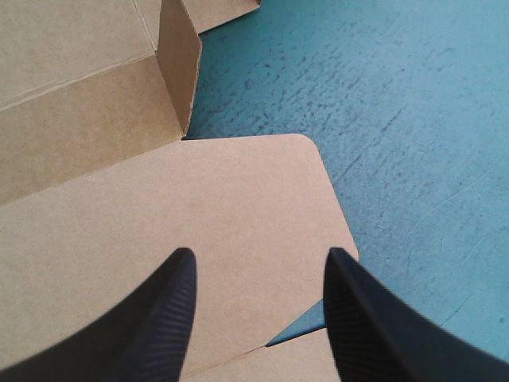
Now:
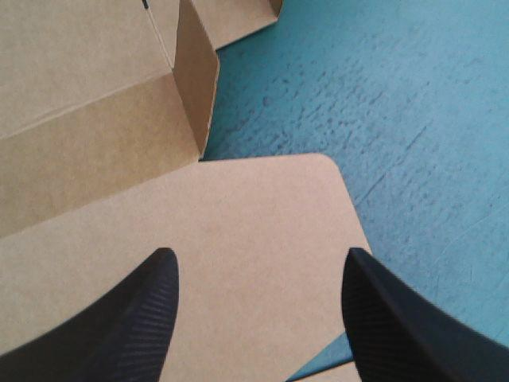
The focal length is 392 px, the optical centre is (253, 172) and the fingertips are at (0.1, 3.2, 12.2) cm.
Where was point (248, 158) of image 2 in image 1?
[230, 138]
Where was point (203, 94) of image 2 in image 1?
[186, 76]
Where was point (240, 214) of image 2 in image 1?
[222, 190]
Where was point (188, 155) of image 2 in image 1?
[171, 134]
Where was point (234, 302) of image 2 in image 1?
[216, 273]
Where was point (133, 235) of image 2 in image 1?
[117, 210]
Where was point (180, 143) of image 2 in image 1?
[163, 122]
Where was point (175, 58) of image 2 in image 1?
[158, 41]
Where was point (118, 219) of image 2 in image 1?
[102, 194]
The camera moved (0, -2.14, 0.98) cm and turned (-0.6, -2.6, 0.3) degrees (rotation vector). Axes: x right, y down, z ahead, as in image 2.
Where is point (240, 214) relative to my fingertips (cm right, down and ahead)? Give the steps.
In image 1: (222, 190)
Lens distortion: small
Corrected for the turn = (222, 190) rotated by (0.6, 2.6, -0.3) degrees = (240, 186)
Parallax in y = 186 - 214 = -28 px
Pixels from centre = 186 - 172 = 14 px
Depth = (focal length * move down - pixels from centre * move ahead) / parallax = (392 * (-2.14) - 14 * 0.98) / (-28) = (-838.88 - 13.72) / (-28) = -852.6 / (-28) = 30.4 cm
Right of the camera = (x - centre x) * depth / focal length = (240 - 253) * 30.4 / 392 = -1.0 cm
Down from the camera = (y - centre y) * depth / focal length = (214 - 172) * 30.4 / 392 = 3.3 cm
From the fingertips = (right, down, depth) - fingertips = (-1.0, 3.3, 30.4) - (0.1, 3.2, 12.2) = (-1.1, 0.1, 18.2) cm
Is that point where the fingertips would close? no
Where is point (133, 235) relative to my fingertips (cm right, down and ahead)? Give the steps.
In image 1: (117, 210)
Lens distortion: small
Corrected for the turn = (117, 210) rotated by (0.6, 2.6, -0.3) degrees = (137, 206)
Parallax in y = 206 - 235 = -29 px
Pixels from centre = 206 - 172 = 34 px
Depth = (focal length * move down - pixels from centre * move ahead) / parallax = (392 * (-2.14) - 34 * 0.98) / (-29) = (-838.88 - 33.32) / (-29) = -872.2 / (-29) = 30.1 cm
Right of the camera = (x - centre x) * depth / focal length = (133 - 253) * 30.1 / 392 = -9.2 cm
Down from the camera = (y - centre y) * depth / focal length = (235 - 172) * 30.1 / 392 = 4.8 cm
From the fingertips = (right, down, depth) - fingertips = (-9.2, 4.8, 30.1) - (0.1, 3.2, 12.2) = (-9.3, 1.6, 17.9) cm
Is that point where the fingertips would close? no
